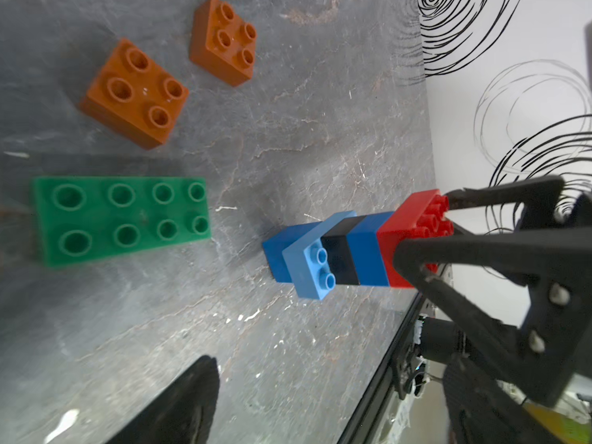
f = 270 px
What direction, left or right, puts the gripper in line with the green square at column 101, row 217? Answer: left
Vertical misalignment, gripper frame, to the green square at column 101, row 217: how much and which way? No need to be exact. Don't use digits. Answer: up by four centimetres
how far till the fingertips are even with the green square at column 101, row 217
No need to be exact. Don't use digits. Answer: three centimetres
